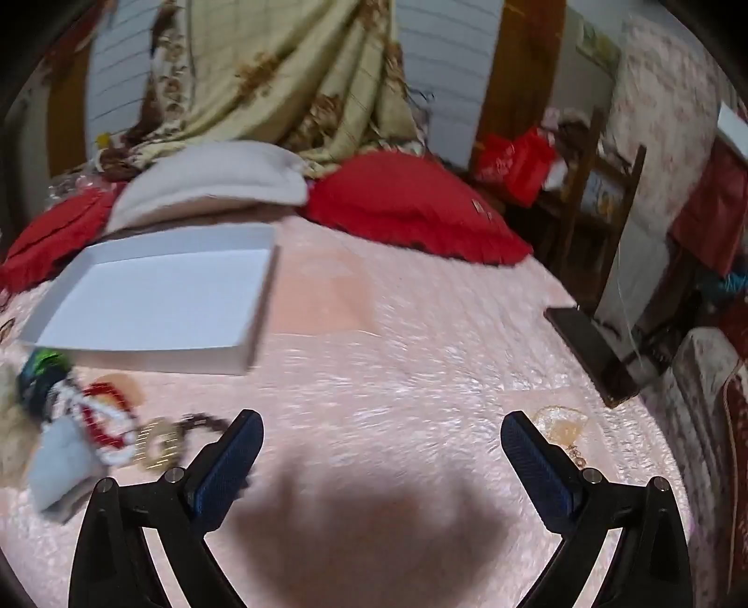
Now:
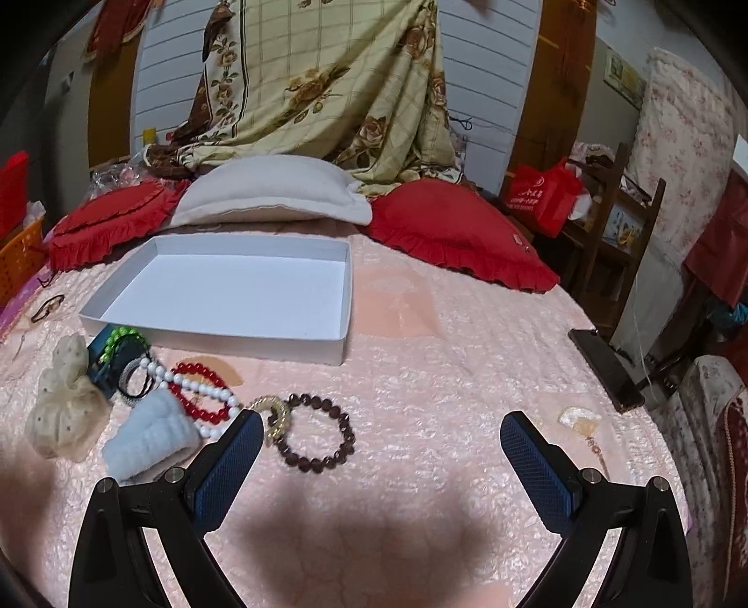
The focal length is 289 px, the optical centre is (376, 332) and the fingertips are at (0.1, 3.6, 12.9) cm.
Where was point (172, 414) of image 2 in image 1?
[74, 442]
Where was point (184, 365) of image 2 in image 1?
[94, 386]
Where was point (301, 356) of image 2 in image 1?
[205, 367]
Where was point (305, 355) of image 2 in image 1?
[209, 365]
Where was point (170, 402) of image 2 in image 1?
[73, 430]
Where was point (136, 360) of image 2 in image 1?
[57, 384]
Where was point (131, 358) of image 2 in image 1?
[53, 382]
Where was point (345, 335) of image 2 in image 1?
[246, 339]
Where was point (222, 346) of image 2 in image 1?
[132, 362]
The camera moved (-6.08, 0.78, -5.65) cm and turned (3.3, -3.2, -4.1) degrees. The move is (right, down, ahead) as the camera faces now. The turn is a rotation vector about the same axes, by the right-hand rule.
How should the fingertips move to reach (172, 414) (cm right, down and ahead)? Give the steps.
Match in image 1: (74, 442)
Lens distortion: too large to triangulate
Depth by eye ~ 16.3 cm
Right of the camera ~ -14.6 cm
Down from the camera ~ 5.9 cm
Offset = (right, down, depth) - fingertips = (-14.6, 5.9, 16.3) - (0.1, 3.6, 12.9) = (-14.7, 2.3, 3.4) cm
Between the fingers? no
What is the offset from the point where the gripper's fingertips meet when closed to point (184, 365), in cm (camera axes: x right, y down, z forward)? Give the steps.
Match in image 1: (94, 386)
Lens distortion: too large to triangulate
Depth by eye ~ 22.4 cm
Right of the camera ~ -17.8 cm
Down from the camera ~ 3.1 cm
Offset = (right, down, depth) - fingertips = (-17.8, 3.1, 22.4) - (0.1, 3.6, 12.9) = (-17.9, -0.5, 9.5) cm
Between the fingers? no
